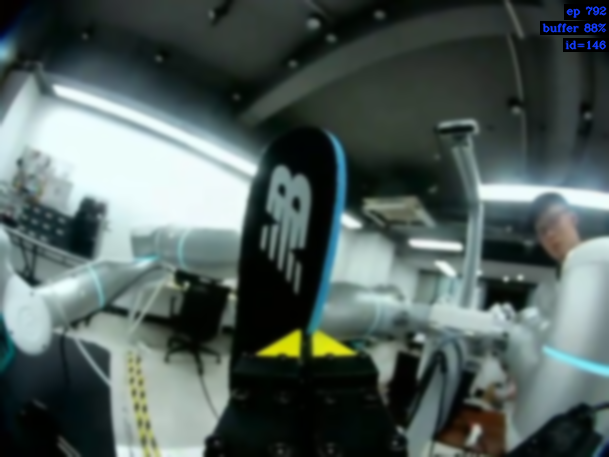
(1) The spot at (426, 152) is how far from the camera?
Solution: roughly 2.65 meters
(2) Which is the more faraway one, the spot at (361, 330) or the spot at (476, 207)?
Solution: the spot at (476, 207)
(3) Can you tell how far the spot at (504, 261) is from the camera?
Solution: roughly 3.29 meters
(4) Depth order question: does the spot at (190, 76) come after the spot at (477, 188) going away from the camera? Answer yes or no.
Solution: yes
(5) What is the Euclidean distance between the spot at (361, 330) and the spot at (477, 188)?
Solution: roughly 0.45 meters
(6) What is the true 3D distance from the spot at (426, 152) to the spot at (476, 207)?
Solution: roughly 2.63 meters
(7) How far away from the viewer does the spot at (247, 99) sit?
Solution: roughly 2.52 meters
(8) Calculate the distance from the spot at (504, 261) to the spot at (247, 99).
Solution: roughly 5.32 meters
